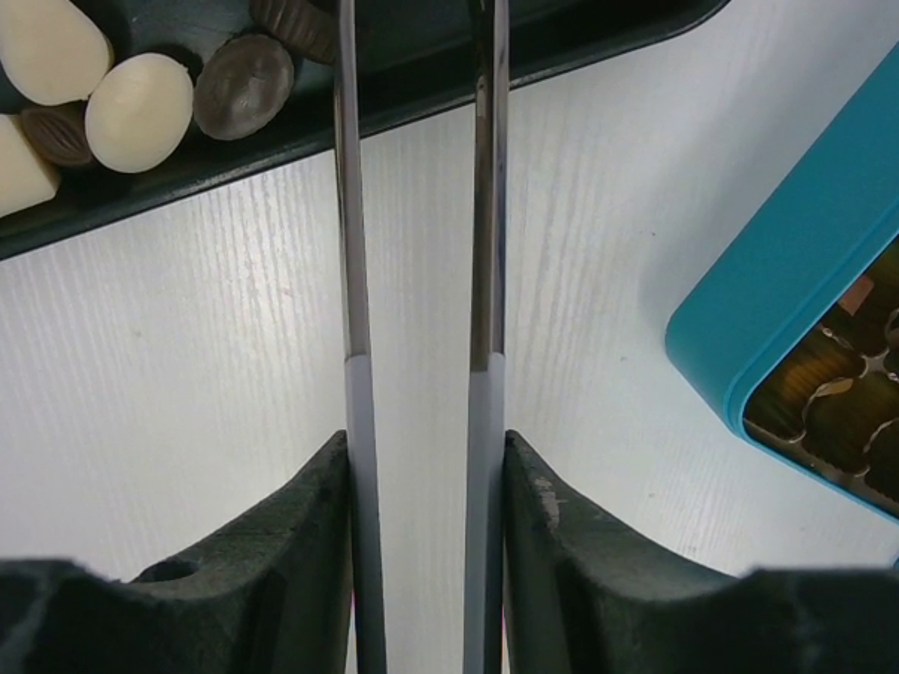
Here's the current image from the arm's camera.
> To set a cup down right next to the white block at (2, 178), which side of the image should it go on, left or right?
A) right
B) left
B
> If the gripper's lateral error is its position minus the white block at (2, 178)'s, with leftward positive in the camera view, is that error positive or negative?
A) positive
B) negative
B
